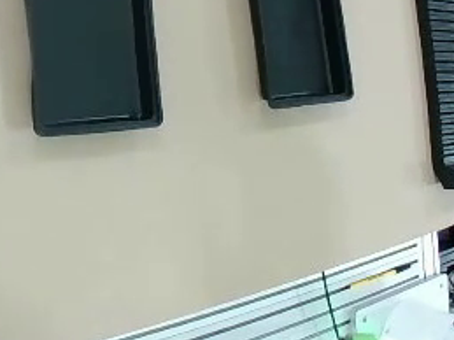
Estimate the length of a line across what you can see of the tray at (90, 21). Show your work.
Real span: about 13.1 cm
Edges: (30, 42), (153, 33)
Apparent span = sqrt((153 - 30)^2 + (42 - 33)^2) = 123 px
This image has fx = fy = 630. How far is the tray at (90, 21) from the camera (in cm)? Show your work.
Depth = focal length * real span / apparent span = 630 * 13.1 / 123 = 67.1 cm
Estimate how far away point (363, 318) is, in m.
1.01
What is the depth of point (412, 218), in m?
0.89
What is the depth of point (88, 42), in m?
0.65
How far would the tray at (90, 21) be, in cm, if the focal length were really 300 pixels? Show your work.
Depth = focal length * real span / apparent span = 300 * 13.1 / 123 = 32.0 cm
